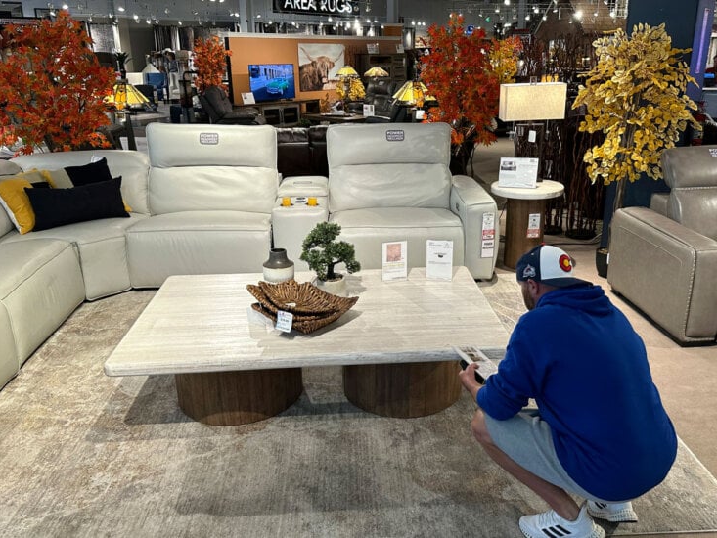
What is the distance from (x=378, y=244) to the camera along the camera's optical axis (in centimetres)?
379

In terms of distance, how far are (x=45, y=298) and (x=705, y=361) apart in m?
3.35

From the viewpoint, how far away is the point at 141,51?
1742 centimetres

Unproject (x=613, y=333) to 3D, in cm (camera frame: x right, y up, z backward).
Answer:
(62, -16, -149)

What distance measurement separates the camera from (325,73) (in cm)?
1060

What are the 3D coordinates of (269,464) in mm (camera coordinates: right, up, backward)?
(-327, -721, -2321)

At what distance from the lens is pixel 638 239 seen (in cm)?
339

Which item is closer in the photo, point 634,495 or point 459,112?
point 634,495

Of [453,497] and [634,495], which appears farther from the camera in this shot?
[453,497]

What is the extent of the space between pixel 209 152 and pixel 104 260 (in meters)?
1.03

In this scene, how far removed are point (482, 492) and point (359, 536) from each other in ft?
1.52

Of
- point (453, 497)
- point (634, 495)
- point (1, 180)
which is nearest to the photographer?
point (634, 495)

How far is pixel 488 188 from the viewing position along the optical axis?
707cm

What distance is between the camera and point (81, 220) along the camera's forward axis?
3939 millimetres

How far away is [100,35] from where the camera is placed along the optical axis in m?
16.3

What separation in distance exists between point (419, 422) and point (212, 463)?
82 cm

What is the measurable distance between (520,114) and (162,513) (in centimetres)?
324

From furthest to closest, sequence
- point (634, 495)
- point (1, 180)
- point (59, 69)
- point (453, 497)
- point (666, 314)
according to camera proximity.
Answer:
point (59, 69) → point (1, 180) → point (666, 314) → point (453, 497) → point (634, 495)

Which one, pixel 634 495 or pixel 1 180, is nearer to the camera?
pixel 634 495

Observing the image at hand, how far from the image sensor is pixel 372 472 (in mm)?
2252

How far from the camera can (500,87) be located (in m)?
4.45

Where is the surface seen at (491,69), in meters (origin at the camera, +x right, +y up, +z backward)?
(1.07, 1.60, -4.96)

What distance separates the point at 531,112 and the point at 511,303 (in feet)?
4.39
